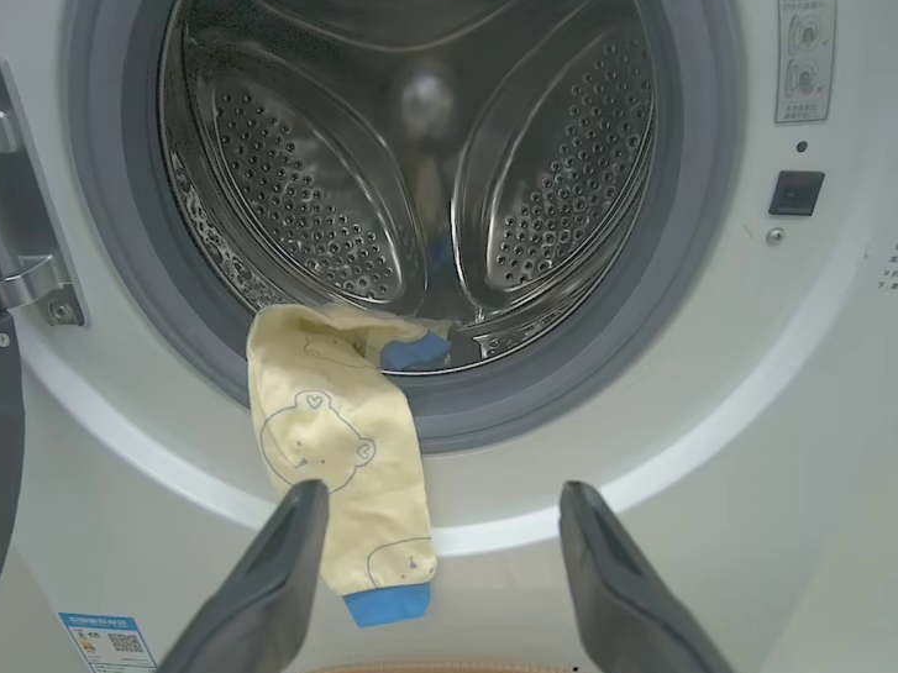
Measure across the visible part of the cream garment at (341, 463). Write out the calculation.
Actual size ≈ 21.2 cm
Edge pixels: (335, 305), (348, 607)
Size in the image = sqrt((348 - 335)^2 + (607 - 305)^2) = 302 px
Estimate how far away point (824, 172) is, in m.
0.290
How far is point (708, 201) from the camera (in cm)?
29.9
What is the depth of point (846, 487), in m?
0.379
